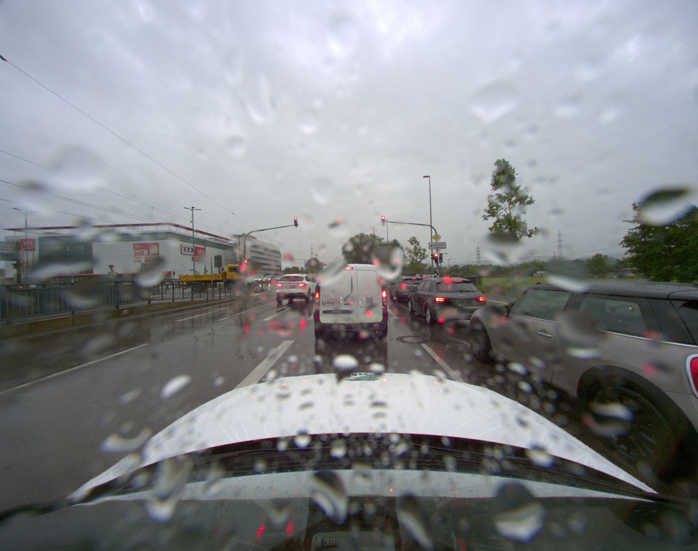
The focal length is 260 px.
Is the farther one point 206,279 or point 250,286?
point 206,279

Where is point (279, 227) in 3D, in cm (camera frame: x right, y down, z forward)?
(-662, -408, 2314)

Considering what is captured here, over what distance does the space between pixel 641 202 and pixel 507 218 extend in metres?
27.5

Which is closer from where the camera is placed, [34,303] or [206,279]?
[34,303]

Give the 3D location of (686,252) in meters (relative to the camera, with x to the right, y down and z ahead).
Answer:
(34.13, -2.19, 26.85)

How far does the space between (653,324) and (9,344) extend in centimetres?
1095

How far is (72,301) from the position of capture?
779cm

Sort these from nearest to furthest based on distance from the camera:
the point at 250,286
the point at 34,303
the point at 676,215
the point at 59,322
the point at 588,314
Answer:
the point at 588,314 → the point at 34,303 → the point at 59,322 → the point at 250,286 → the point at 676,215

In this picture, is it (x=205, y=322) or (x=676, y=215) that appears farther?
(x=676, y=215)

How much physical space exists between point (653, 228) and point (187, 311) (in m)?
44.8

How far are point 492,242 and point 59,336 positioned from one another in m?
20.6

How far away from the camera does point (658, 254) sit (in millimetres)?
28404

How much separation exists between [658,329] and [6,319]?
11.6 meters

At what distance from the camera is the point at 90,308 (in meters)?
8.32

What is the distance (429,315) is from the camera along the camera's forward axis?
7859 millimetres

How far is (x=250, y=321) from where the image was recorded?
75.9ft

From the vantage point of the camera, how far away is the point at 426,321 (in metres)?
7.52

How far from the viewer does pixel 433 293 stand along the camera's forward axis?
7.52 metres

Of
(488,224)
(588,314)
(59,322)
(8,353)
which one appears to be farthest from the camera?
(488,224)

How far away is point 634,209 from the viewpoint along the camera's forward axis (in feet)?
101

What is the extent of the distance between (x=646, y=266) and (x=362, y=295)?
135ft

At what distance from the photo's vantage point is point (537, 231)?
598 inches

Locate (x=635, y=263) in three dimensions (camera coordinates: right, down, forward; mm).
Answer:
(35132, -1293, 32605)
